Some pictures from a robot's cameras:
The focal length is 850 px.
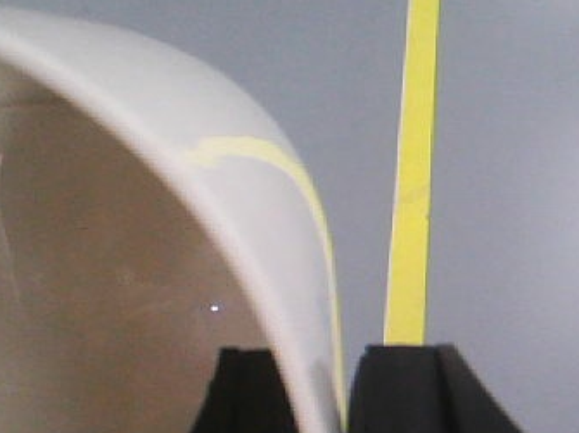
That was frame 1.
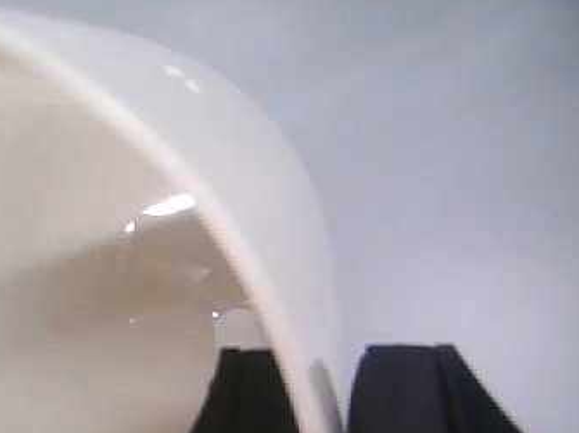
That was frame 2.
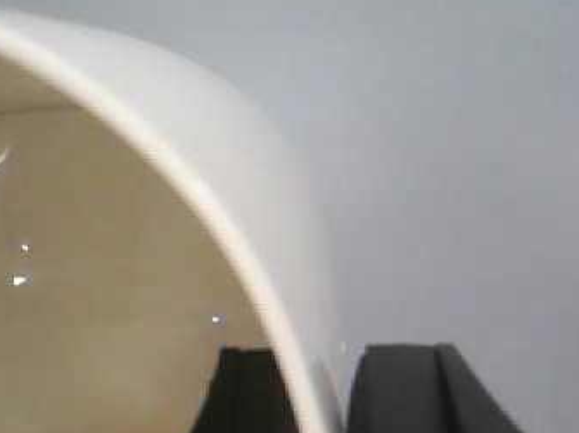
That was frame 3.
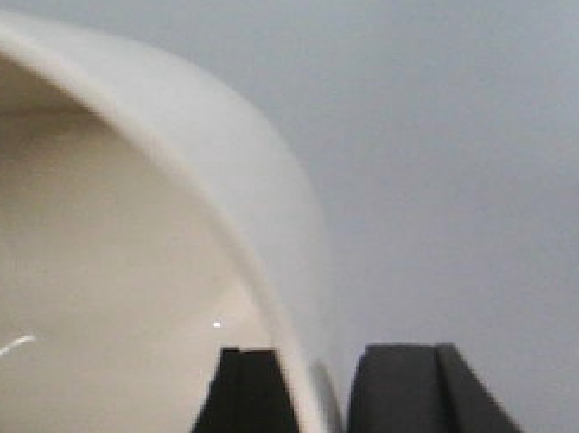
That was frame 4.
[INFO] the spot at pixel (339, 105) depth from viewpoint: 147.1 centimeters.
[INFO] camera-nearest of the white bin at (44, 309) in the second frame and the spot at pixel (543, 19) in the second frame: The white bin at (44, 309) in the second frame.
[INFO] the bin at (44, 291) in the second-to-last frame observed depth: 19.2 centimeters.
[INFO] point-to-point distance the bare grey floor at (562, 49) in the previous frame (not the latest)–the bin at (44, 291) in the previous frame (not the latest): 142.6 centimeters.
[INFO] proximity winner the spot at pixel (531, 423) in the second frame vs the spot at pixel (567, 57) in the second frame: The spot at pixel (531, 423) in the second frame.
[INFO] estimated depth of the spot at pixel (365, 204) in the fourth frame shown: 133.4 centimeters.
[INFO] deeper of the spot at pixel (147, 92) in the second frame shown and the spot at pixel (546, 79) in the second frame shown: The spot at pixel (546, 79) in the second frame shown.
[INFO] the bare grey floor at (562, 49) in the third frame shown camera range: 147.6 centimeters.
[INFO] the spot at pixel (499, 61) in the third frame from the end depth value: 142.3 centimeters.
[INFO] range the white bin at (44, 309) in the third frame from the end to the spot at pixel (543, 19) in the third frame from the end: 140.6 centimeters.
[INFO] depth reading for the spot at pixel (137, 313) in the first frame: 20.2 centimeters.
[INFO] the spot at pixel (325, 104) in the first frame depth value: 113.1 centimeters.
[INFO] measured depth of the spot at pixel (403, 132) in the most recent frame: 141.2 centimeters.
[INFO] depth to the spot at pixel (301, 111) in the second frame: 142.3 centimeters.
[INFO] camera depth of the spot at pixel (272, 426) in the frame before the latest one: 10.1 centimeters.
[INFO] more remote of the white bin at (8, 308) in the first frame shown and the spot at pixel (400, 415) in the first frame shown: The white bin at (8, 308) in the first frame shown.
